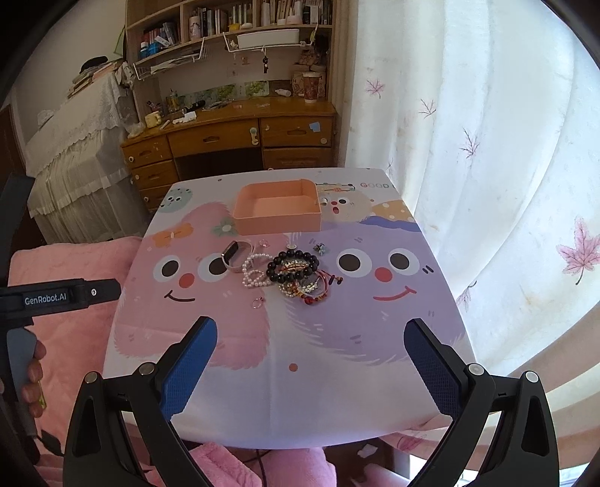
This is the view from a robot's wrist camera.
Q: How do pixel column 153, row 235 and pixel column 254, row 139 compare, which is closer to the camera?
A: Pixel column 153, row 235.
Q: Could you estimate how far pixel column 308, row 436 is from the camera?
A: 242 mm.
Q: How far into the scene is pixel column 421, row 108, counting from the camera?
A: 404 mm.
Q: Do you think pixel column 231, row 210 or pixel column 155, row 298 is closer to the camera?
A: Pixel column 155, row 298.
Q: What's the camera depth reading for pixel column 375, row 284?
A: 399 mm.
